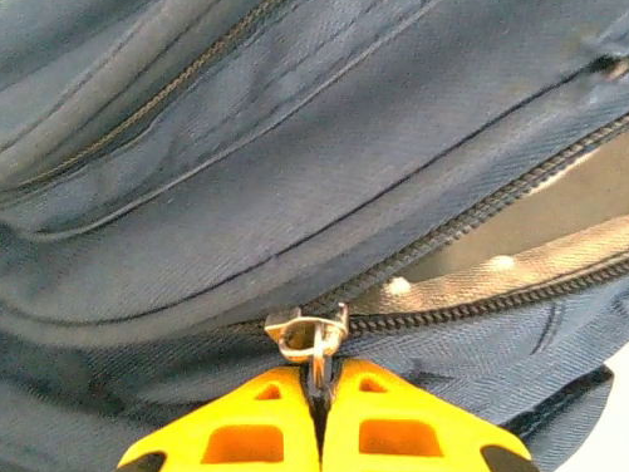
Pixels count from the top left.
<question>distance camera the surface at 222,431
Give it in cm. No need to be exact.</question>
<answer>7</answer>
<question>Give me the range from the camera to the surface at 344,404. Give it in cm. No need to be exact.</question>
<answer>8</answer>
<question>Which object, the surface at 234,457 or the surface at 284,106, has more distance to the camera?</question>
<answer>surface at 284,106</answer>
<question>How far off is the surface at 234,460 from whoever took this picture in cm? No need to be exact.</question>
<answer>8</answer>
<question>Depth to the surface at 359,438, please. Give it in cm. No need to be exact.</question>
<answer>7</answer>
